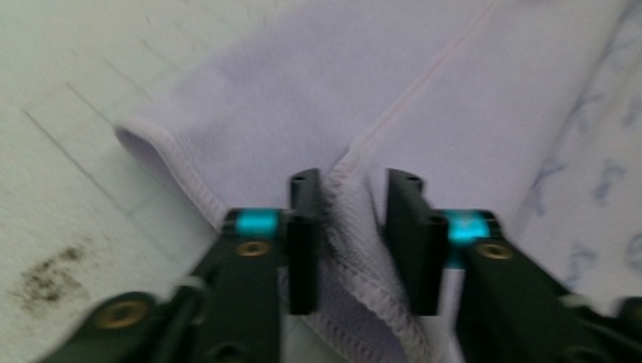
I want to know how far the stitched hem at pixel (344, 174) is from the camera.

It's 10.7 centimetres away.

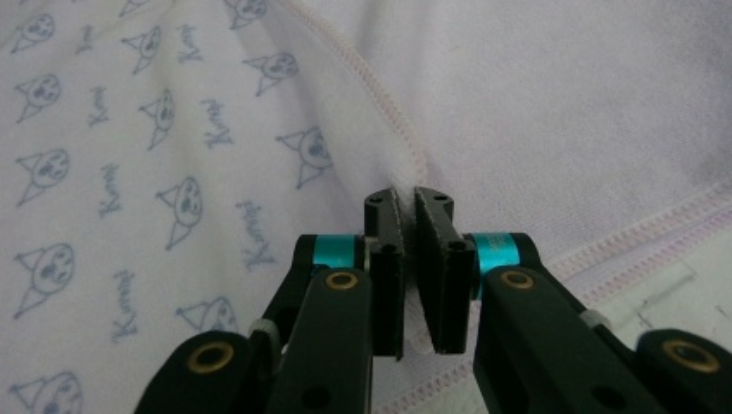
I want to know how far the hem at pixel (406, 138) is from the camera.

It's 13.7 centimetres away.

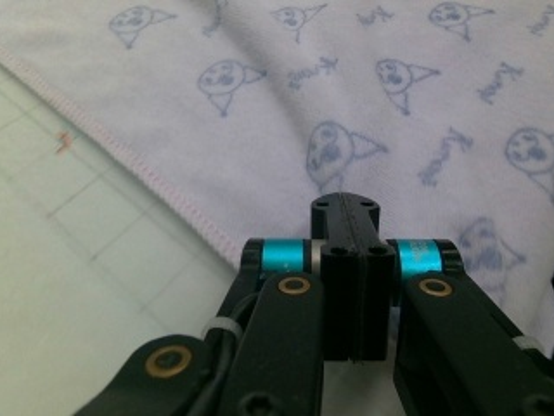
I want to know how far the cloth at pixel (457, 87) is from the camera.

It's 15.2 centimetres away.

